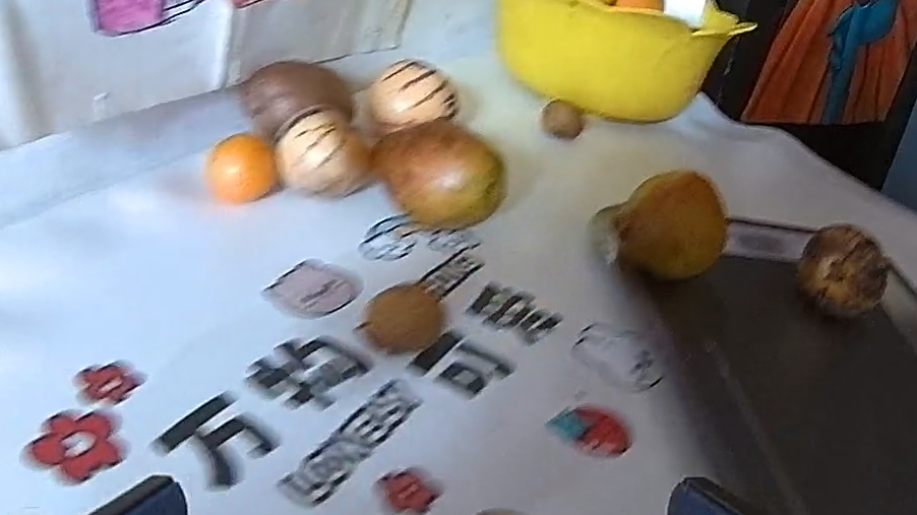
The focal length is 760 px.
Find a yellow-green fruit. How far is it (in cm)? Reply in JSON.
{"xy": [671, 227], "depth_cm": 34.0}
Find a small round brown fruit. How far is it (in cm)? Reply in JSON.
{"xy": [840, 268], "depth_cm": 34.9}
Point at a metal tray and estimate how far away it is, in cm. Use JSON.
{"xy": [868, 424], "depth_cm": 29.6}
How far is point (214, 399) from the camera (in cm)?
24.6
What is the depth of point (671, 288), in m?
0.36
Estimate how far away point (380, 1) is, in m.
0.48
